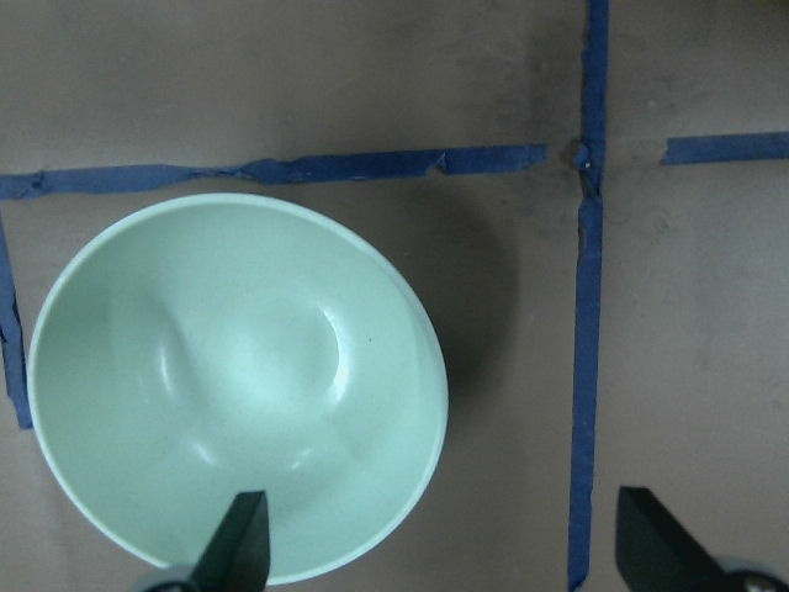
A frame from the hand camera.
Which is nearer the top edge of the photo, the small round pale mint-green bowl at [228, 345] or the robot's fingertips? the small round pale mint-green bowl at [228, 345]
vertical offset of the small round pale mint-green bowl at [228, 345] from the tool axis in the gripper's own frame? 0.032m up
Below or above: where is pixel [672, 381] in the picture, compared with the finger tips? above
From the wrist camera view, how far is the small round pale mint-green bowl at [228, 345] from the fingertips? ~0.113m
